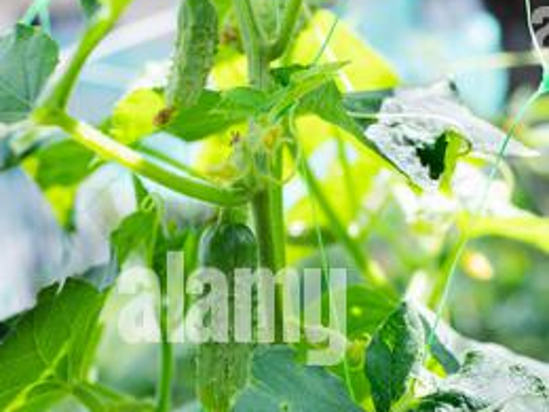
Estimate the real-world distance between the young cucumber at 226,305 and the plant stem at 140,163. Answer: 2.8 inches
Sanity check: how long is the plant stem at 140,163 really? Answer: 3.4 inches
